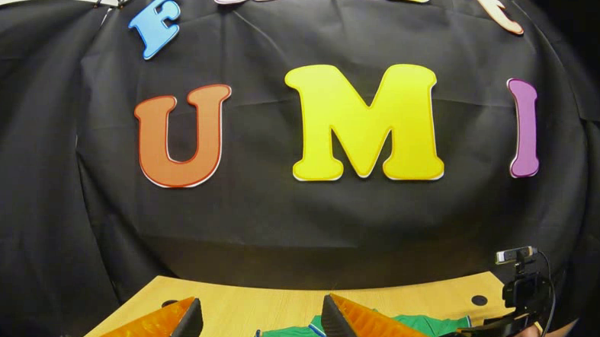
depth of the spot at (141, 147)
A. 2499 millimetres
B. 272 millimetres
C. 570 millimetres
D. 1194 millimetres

C

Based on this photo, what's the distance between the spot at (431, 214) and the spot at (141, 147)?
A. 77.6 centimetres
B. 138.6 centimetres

A

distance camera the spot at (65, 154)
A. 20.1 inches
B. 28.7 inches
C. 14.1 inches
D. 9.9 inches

A

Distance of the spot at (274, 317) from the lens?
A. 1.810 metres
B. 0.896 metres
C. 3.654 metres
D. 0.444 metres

D

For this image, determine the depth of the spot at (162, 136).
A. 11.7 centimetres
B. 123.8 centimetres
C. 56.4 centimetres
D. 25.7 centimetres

C

